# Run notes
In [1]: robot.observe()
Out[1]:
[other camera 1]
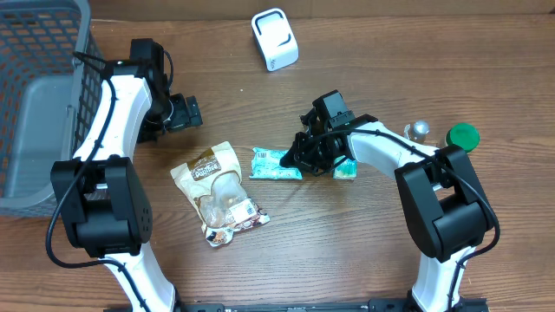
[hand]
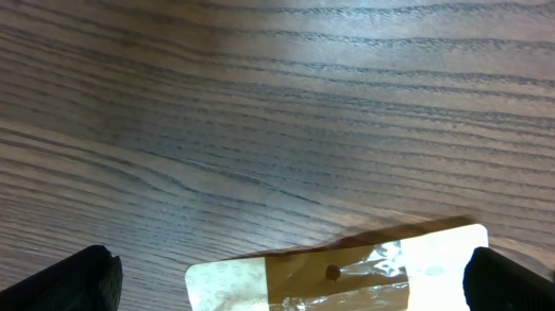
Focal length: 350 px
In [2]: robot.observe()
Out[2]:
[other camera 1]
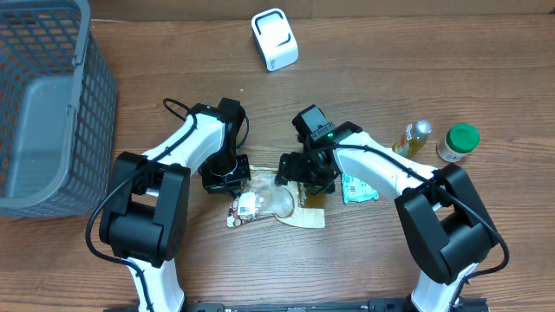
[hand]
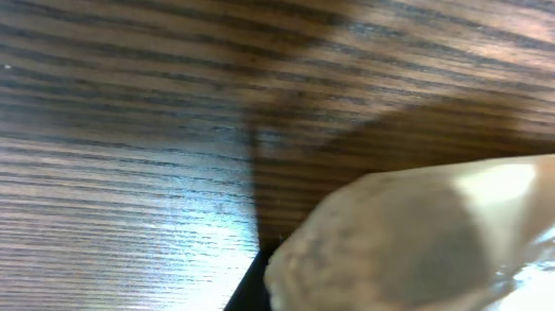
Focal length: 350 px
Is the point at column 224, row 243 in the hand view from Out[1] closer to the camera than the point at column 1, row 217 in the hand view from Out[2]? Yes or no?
No.

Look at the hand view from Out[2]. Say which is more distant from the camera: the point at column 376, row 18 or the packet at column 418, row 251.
The packet at column 418, row 251.

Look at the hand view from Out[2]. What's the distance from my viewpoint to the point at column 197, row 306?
~117 millimeters.

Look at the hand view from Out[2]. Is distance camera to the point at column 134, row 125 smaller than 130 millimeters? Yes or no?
Yes.

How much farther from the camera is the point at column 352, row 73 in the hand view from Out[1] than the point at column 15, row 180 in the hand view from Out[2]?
73 millimeters.

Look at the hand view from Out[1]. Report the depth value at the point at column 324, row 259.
~178 millimeters.

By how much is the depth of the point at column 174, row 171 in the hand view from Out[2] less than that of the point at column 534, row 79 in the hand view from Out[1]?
77 millimeters.

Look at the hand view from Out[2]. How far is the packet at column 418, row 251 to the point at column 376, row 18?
~50 millimeters.

